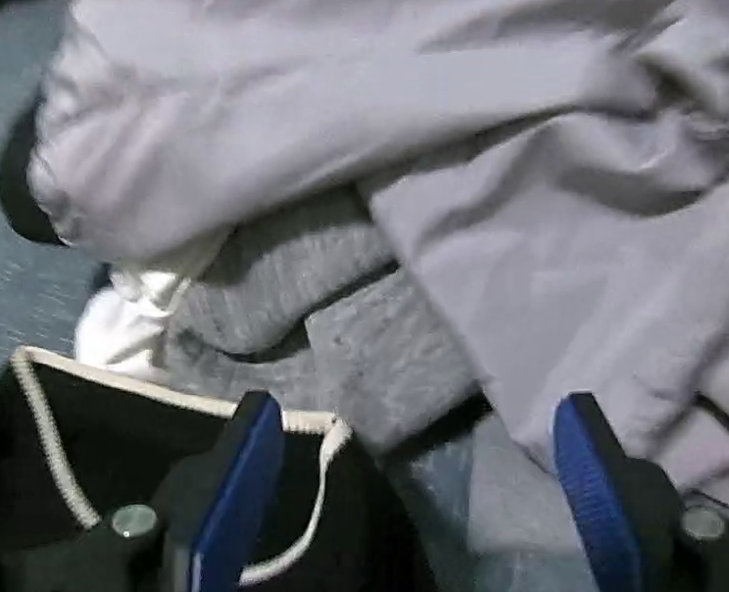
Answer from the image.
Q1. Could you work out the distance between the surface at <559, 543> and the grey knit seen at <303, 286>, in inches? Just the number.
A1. 5.2

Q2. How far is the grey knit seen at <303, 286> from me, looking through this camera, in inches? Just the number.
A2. 8.7

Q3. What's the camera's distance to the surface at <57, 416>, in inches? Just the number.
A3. 8.7

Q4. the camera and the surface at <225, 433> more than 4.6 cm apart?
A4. Yes

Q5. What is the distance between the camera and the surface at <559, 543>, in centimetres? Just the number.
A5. 19.6

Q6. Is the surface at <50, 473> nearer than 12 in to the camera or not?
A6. Yes

